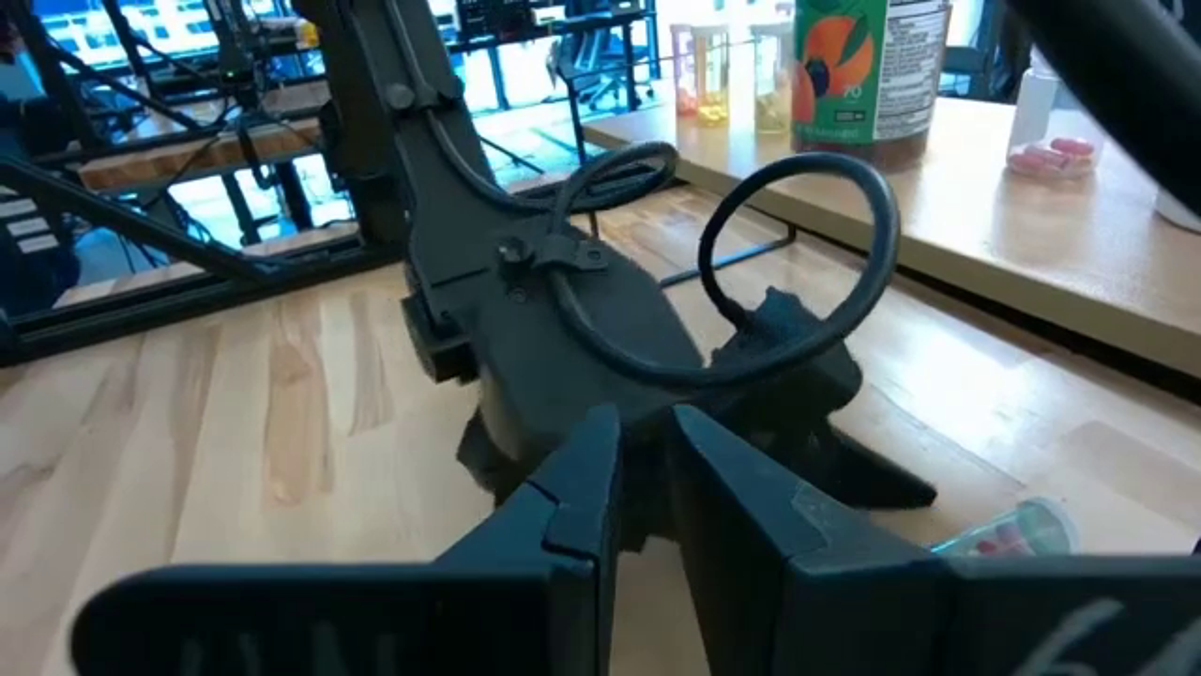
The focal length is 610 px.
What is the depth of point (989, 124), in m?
0.33
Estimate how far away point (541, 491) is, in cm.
7.2
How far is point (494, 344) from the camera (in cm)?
17.9
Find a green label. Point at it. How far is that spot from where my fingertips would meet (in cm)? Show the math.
Where the fingertips would meet: at (655, 435), depth ≈ 10.9 cm
Green label: at (849, 36), depth ≈ 25.3 cm
Forward = object depth - fingertip depth = 25.3 - 10.9 = 14.4 cm
Right of the fingertips ≈ 9.6 cm
Down from the fingertips ≈ -14.2 cm
Total distance = √(forward² + right² + down²) = √(14.4² + 9.6² + (-14.2)²) = 22.4 cm
